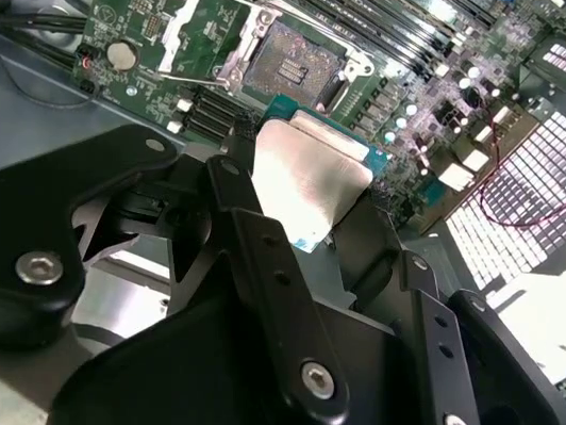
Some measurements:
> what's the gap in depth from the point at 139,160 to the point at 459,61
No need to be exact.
0.21 metres
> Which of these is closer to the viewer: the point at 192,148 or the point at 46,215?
The point at 46,215
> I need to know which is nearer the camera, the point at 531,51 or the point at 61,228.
The point at 61,228
